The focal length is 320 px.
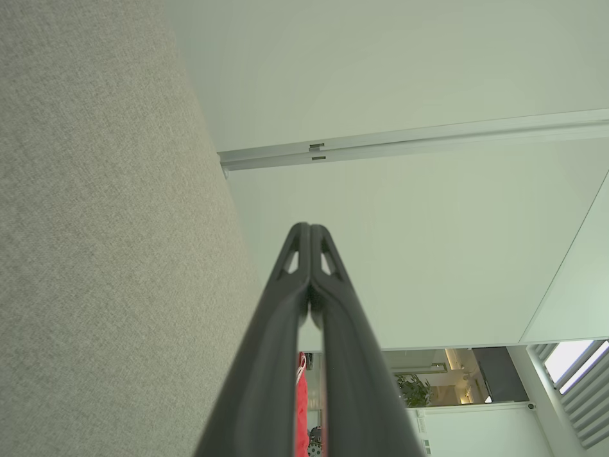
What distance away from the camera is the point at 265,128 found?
2.317ft

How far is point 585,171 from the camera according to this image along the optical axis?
2.331 ft

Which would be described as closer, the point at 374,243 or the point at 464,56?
the point at 464,56

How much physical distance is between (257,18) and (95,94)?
492 millimetres

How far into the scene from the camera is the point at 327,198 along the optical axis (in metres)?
0.816

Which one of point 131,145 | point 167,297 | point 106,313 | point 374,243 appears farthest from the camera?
point 374,243

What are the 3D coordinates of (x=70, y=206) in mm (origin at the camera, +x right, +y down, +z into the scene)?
(-127, -12, 165)

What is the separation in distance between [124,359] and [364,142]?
0.632 m

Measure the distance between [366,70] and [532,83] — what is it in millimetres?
331

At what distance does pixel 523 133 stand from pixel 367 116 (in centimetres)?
33.3

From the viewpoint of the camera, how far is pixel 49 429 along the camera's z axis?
0.489 ft

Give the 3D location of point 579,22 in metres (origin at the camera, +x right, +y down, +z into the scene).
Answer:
(0.499, -0.373, 0.538)

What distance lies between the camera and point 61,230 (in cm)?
15.9

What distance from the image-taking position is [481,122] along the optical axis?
0.659 meters

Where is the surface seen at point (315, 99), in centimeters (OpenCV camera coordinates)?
(2.3, -27.4, 65.8)

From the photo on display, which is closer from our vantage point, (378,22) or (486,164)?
(378,22)

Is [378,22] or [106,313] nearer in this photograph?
[106,313]

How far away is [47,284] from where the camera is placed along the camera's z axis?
0.497 ft

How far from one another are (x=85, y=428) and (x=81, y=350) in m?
0.044

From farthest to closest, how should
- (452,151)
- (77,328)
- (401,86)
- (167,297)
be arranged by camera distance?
(452,151) > (401,86) > (167,297) > (77,328)

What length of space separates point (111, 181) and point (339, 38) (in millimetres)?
542

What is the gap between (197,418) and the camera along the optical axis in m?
0.285

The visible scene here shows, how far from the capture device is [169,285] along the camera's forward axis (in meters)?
0.251
